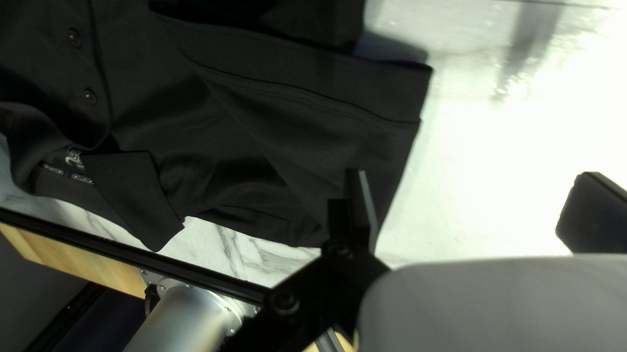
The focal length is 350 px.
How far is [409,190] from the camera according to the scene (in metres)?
0.247

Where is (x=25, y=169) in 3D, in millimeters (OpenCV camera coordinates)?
(-277, -14, 337)

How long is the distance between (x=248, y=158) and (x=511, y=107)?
0.179 m

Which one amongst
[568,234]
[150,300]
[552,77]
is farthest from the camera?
[150,300]

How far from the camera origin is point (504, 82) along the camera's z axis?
18.4 cm

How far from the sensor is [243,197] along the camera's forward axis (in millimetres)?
294

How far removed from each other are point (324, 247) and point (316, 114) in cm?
12.8

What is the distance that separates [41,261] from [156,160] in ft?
1.560

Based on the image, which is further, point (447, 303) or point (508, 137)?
point (508, 137)

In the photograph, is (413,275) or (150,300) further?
(150,300)

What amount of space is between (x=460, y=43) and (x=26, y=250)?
717 mm

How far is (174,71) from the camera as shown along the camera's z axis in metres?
0.243

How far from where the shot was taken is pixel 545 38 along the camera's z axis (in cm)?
16.6

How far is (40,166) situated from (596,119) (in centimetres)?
46.0

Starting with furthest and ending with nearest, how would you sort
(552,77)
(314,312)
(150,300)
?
1. (150,300)
2. (552,77)
3. (314,312)

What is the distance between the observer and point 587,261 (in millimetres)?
77

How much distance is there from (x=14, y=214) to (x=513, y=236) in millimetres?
603

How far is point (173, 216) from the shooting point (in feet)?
1.059

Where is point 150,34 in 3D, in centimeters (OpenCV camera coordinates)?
(-10.7, -9.8, 23.0)

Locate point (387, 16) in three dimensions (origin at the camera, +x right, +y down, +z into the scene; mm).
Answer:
(37, -87, 181)

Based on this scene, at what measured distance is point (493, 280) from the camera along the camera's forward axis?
73 millimetres

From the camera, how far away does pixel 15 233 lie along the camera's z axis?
1.835 feet

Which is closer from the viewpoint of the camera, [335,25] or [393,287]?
[393,287]
